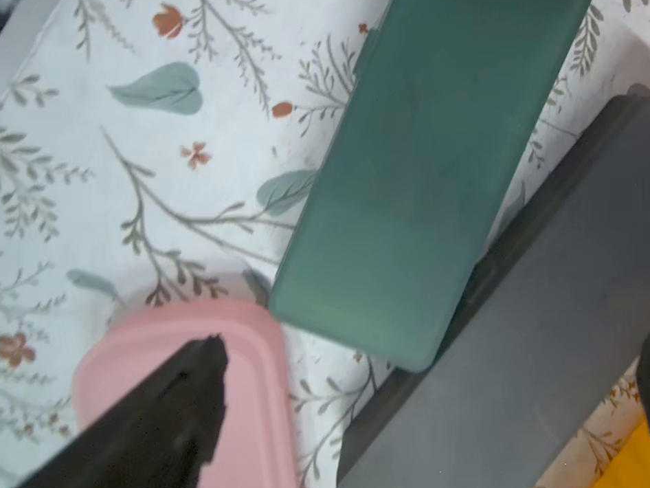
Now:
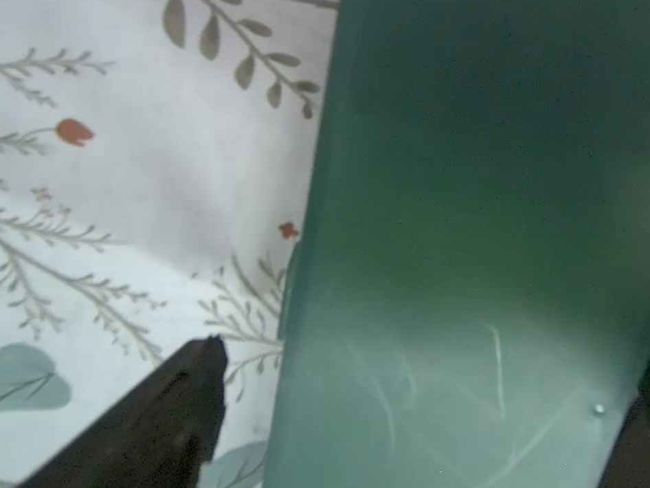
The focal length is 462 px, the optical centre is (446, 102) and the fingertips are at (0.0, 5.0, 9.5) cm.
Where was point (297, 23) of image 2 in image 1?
out of view
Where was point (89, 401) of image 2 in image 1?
[209, 115]
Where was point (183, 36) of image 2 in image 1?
out of view
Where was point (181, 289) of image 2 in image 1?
[292, 50]
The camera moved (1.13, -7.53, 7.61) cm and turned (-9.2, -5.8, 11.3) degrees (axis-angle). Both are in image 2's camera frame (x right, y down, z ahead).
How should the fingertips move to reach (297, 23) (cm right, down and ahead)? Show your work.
Same point in image 1: out of view, so can't triangulate
Depth by eye ≈ 8.6 cm
Right of the camera = (x − centre x) × depth ÷ focal length = (297 − 446) × 8.6 ÷ 462 = -2.8 cm
Down from the camera = (y − centre y) × depth ÷ focal length = (23 − 102) × 8.6 ÷ 462 = -1.5 cm
Offset = (right, down, depth) − fingertips = (-2.8, -1.5, 8.6) − (0.0, 5.0, 9.5) = (-2.8, -6.5, -0.9) cm
Is that point where the fingertips would close? no
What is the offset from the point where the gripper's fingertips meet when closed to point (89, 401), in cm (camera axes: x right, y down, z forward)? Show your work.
Same point in image 1: (209, 115)
Lens distortion: small
With the camera's turn undone = (209, 115) rotated by (9.2, 5.8, -11.3) degrees = (265, 82)
Parallax in y = 82 − 401 = -319 px
Pixels from centre = 82 − 102 = -20 px
Depth = (focal length × move down − pixels from centre × move ahead) ÷ parallax = (462 × (-7.53) − (-20) × 7.61) ÷ (-319) = (-3478.86 − (-152.2)) ÷ (-319) = -3326.66 ÷ (-319) = 10.4 cm
Right of the camera ≈ -8.0 cm
Down from the camera ≈ 6.3 cm
Offset = (right, down, depth) − fingertips = (-8.0, 6.3, 10.4) − (0.0, 5.0, 9.5) = (-8.0, 1.3, 0.9) cm
Is that point where the fingertips would close? no
